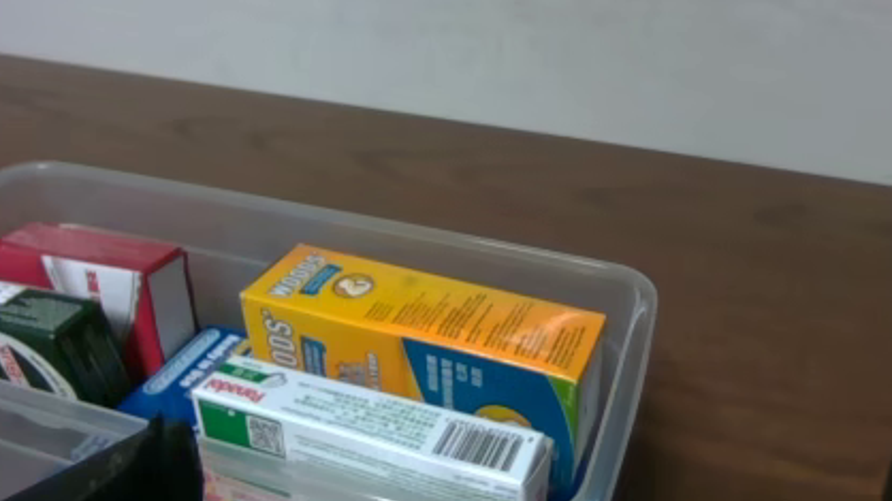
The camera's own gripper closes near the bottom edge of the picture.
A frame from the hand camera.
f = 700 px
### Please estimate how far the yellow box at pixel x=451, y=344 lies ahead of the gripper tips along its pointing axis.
13.2 centimetres from the fingertips.

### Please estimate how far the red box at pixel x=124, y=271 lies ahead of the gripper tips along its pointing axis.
18.4 centimetres from the fingertips.

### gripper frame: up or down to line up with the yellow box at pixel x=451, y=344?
Go down.

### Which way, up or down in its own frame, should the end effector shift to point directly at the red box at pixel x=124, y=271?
You'd move down.

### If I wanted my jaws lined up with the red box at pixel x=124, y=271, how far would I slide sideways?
Approximately 17.8 centimetres left.

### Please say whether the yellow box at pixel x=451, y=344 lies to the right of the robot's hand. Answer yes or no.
No.

